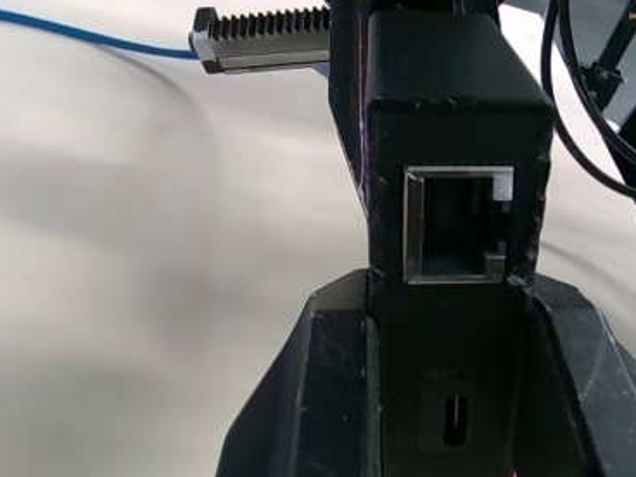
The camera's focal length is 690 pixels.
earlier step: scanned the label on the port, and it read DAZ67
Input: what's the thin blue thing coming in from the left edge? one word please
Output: cable
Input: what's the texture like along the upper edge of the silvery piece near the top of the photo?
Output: it has a row of dark, raised ridges like teeth.
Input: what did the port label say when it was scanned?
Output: the port label read DAZ67.
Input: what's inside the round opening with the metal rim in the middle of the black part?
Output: the metal-rimmed opening is actually squarish, not round, and its inside looks dark.
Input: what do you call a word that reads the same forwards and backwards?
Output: it's called a palindrome.
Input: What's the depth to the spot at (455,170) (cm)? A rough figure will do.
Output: ~8 centimeters.
